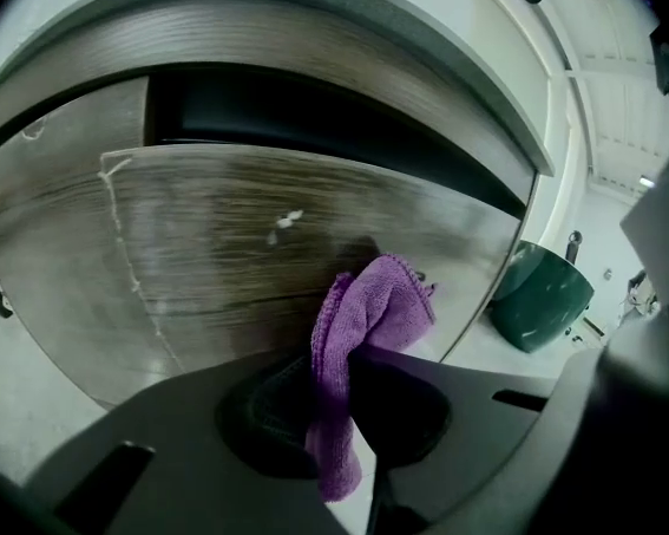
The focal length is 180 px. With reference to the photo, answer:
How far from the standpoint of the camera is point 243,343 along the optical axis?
0.089 m

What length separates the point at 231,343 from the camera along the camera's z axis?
0.086 m

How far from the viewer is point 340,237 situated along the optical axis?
0.269 feet

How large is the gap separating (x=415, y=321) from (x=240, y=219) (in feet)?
0.374

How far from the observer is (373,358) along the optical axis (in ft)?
0.264

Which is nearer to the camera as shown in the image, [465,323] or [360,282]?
[360,282]

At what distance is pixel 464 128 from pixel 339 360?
17.4 cm

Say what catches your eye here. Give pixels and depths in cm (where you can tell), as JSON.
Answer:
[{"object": "dark green bin", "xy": [542, 295]}, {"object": "sink cabinet", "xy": [223, 247]}, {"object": "purple cloth", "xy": [366, 315], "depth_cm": 9.7}]

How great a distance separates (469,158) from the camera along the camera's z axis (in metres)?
0.106

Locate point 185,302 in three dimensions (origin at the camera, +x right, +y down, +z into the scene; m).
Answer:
(-0.066, 0.017, 0.065)

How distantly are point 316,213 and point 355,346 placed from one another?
0.227 feet

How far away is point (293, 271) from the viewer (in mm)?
80

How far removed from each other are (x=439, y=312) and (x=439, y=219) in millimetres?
108

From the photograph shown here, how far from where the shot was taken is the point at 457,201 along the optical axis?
116 millimetres

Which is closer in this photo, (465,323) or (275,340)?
(275,340)

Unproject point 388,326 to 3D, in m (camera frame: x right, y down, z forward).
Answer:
(0.034, 0.037, 0.108)

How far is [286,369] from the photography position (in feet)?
0.240

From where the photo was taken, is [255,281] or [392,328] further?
[392,328]
